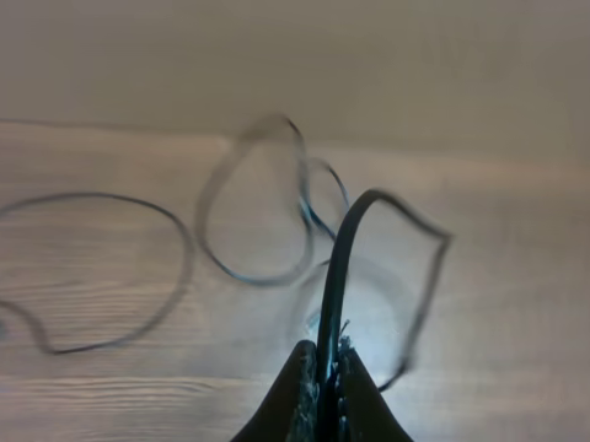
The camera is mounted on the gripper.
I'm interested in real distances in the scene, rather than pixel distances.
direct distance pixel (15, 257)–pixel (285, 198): 377 mm
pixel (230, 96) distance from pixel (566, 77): 490 mm
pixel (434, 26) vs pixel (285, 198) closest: Pixel (434, 26)
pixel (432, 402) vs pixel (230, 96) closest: Pixel (432, 402)
